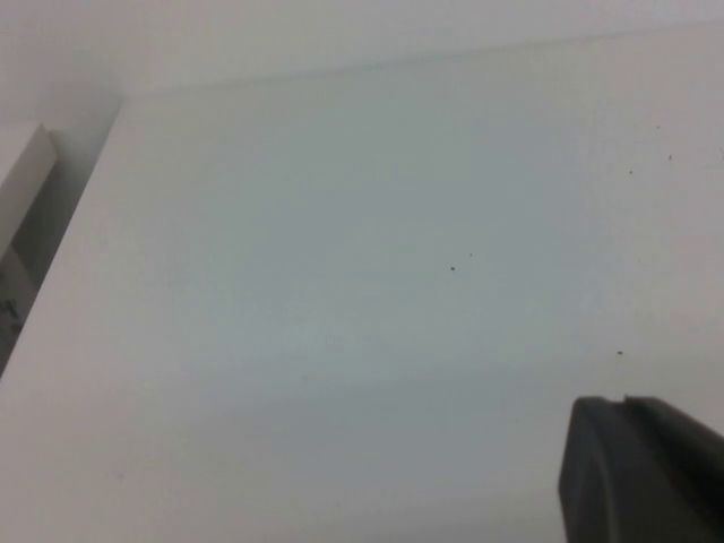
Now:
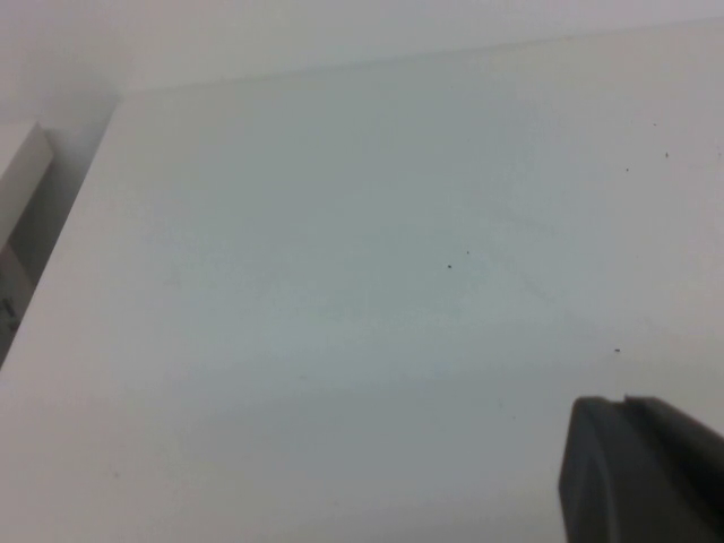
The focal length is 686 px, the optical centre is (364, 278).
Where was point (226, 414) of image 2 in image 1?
[228, 415]
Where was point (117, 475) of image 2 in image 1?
[118, 476]
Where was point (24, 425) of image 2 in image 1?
[26, 426]
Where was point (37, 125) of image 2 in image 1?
[41, 126]
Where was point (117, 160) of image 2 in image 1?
[120, 162]
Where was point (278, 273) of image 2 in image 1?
[281, 274]
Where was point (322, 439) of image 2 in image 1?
[324, 440]
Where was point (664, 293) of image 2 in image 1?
[667, 295]
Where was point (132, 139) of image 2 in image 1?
[136, 141]
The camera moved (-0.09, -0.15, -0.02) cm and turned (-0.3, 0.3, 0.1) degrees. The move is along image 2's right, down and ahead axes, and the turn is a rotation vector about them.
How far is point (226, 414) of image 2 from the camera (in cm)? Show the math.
Same point in image 1: (228, 415)
Lens distortion: small
With the camera's turn undone = (228, 415) rotated by (0.3, -0.3, -0.1) degrees = (225, 412)
Shift in y = 412 − 414 = -2 px, too small to triangulate
Depth ≈ 33.4 cm
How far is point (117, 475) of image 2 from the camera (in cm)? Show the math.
Same point in image 1: (118, 476)
Lens distortion: small
With the camera's turn undone = (118, 476) rotated by (0.3, -0.3, -0.1) degrees = (115, 473)
Shift in x = 115 − 117 = -2 px, too small to triangulate
Depth ≈ 31.6 cm
